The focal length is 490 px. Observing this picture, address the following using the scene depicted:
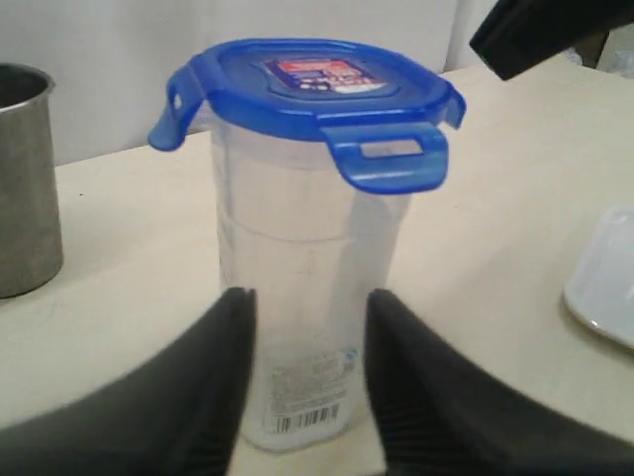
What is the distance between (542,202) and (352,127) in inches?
15.13

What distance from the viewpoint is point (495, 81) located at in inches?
30.47

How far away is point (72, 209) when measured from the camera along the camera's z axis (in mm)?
385

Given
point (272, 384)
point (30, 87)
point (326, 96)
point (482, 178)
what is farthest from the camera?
point (482, 178)

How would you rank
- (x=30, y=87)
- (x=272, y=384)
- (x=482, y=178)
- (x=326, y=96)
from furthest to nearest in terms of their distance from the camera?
(x=482, y=178) → (x=30, y=87) → (x=272, y=384) → (x=326, y=96)

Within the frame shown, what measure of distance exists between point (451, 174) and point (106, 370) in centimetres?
36.1

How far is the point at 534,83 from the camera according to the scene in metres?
0.78

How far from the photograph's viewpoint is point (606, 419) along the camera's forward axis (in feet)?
0.86

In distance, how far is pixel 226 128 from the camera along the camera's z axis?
14.5 cm

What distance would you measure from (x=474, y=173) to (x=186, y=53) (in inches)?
12.23

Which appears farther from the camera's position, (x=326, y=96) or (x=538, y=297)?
(x=538, y=297)

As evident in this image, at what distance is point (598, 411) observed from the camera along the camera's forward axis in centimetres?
26.7

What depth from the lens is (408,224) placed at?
16.11 inches

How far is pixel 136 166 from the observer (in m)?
0.45

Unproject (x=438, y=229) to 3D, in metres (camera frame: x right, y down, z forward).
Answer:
(0.102, 0.011, 0.405)

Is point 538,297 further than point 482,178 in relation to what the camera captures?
No

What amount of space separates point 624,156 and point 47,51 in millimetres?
597

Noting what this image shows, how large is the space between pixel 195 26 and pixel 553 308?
39.7 cm

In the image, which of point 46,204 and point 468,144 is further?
point 468,144

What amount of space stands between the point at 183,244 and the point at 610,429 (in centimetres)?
28.6

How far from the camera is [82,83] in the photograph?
16.79 inches

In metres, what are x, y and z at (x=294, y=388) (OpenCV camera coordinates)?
(-0.009, 0.072, 0.206)

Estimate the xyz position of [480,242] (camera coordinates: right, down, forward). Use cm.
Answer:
(13.4, 2.1, 39.5)
